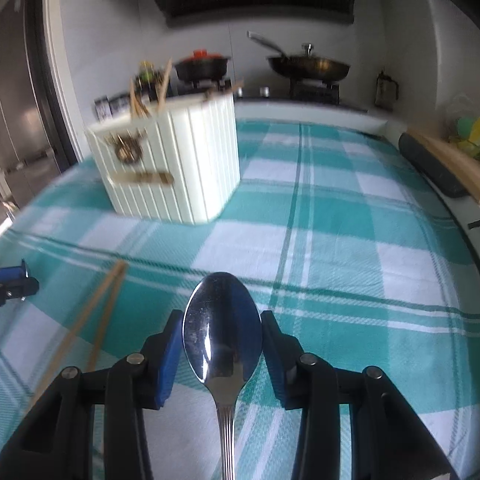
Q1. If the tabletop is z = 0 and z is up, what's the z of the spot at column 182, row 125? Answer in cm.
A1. 11.1cm

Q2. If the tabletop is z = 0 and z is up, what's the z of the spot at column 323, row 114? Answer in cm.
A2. 4.1cm

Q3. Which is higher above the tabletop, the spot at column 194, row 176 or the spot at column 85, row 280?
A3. The spot at column 194, row 176

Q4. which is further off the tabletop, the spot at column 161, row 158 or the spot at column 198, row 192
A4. The spot at column 161, row 158

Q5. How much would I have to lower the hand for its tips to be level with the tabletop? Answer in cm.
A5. 3.5cm

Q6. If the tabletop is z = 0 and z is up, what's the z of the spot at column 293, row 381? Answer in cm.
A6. 7.0cm

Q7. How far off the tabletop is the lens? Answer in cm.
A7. 15.3cm

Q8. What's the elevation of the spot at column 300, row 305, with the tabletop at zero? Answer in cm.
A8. 0.0cm

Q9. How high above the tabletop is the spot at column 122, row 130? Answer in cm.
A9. 11.6cm

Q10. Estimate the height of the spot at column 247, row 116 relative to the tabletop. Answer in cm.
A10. 2.0cm

